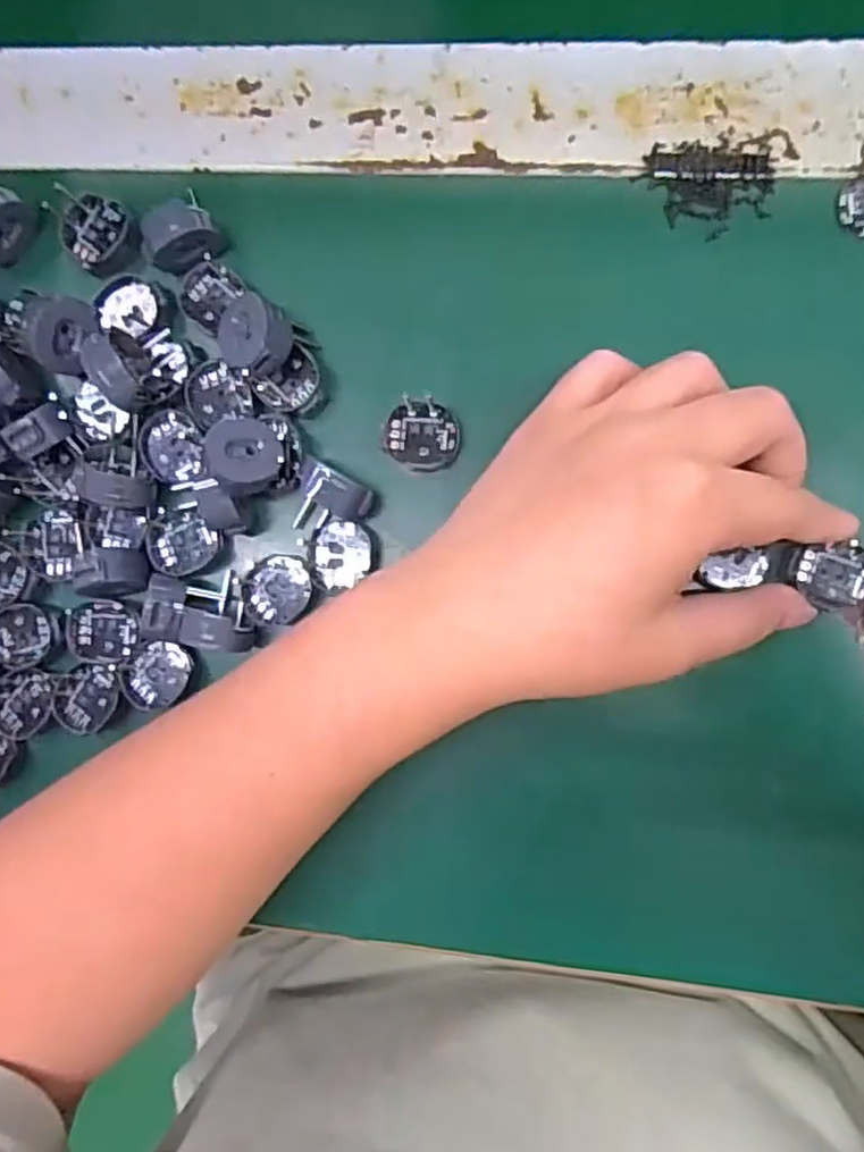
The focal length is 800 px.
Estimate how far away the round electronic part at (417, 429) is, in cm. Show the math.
Opposite edges: (382, 434), (462, 434)
Real size ≈ 3.0 cm
Apparent size = 462 − 382 = 80 px
Distance = focal length × real size ÷ apparent size = 800 × 3.0 ÷ 80 = 30.0 cm
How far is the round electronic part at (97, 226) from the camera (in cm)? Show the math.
Opposite edges: (99, 194), (99, 279)
Real size ≈ 3.3 cm
Apparent size = 279 − 194 = 85 px
Distance = focal length × real size ÷ apparent size = 800 × 3.3 ÷ 85 = 31.1 cm
